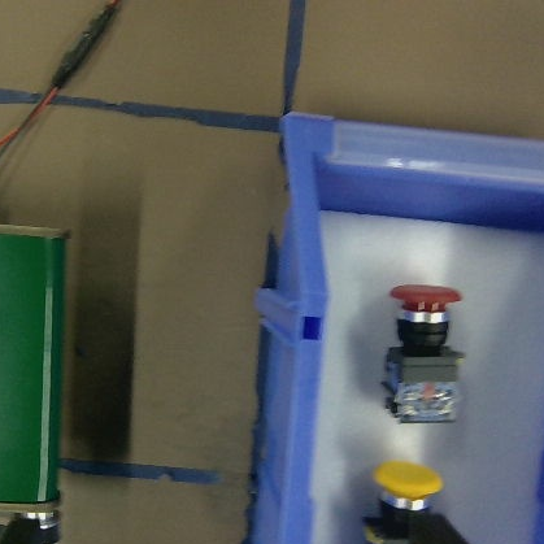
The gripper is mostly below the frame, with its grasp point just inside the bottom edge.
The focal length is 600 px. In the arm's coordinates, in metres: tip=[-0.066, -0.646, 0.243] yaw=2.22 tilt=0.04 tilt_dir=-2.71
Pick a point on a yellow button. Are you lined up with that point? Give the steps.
Yellow button: pixel (410, 481)
Where the gripper would land: (194, 380)
Error right in the picture: about 0.134 m
Error up in the picture: about -0.062 m
Picture right, in the arm's axes = (cos(yaw), sin(yaw)) = (cos(2.22), sin(2.22)) = (-0.605, 0.797)
Picture up, in the arm's axes = (-sin(yaw), cos(yaw)) = (-0.797, -0.605)
Move = error right * picture right + error up * picture up = 0.134 * (-0.605, 0.797) + (-0.062) * (-0.797, -0.605) = (-0.032, 0.144) m
Target = tip + move = (-0.066, -0.646) + (-0.032, 0.144) = (-0.098, -0.502) m
Length of the move = sqrt((-0.032)^2 + 0.144^2) = 0.148 m
Lined up (within 0.02 m)? 0.148 >= 0.02, so no
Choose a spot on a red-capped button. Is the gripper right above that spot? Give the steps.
Red-capped button: pixel (418, 297)
Where the gripper would land: (194, 380)
Error right in the picture: about 0.132 m
Error up in the picture: about 0.054 m
Picture right, in the arm's axes = (cos(yaw), sin(yaw)) = (cos(2.22), sin(2.22)) = (-0.605, 0.797)
Picture up, in the arm's axes = (-sin(yaw), cos(yaw)) = (-0.797, -0.605)
Move = error right * picture right + error up * picture up = 0.132 * (-0.605, 0.797) + 0.054 * (-0.797, -0.605) = (-0.123, 0.073) m
Target = tip + move = (-0.066, -0.646) + (-0.123, 0.073) = (-0.189, -0.573) m
Length of the move = sqrt((-0.123)^2 + 0.073^2) = 0.143 m
Lined up (within 0.02 m)? 0.143 >= 0.02, so no
